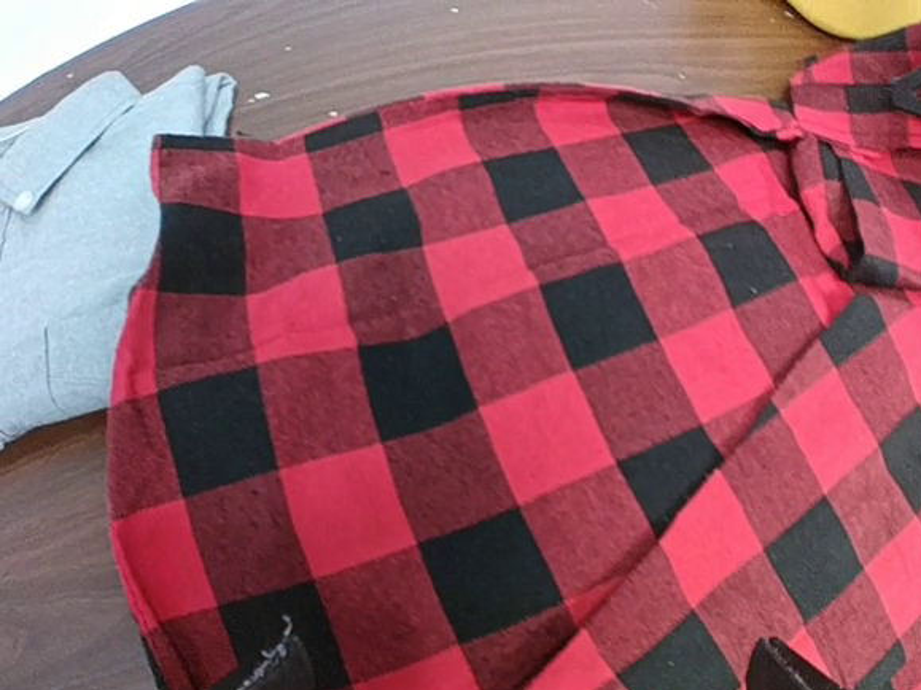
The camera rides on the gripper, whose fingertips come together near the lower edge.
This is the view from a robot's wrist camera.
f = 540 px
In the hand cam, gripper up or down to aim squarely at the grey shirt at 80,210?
up
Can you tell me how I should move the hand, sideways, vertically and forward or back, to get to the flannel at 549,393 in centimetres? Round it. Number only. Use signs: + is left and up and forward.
[-1, +0, +12]
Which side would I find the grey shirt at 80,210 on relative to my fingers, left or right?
left
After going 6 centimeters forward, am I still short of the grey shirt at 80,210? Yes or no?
Yes.
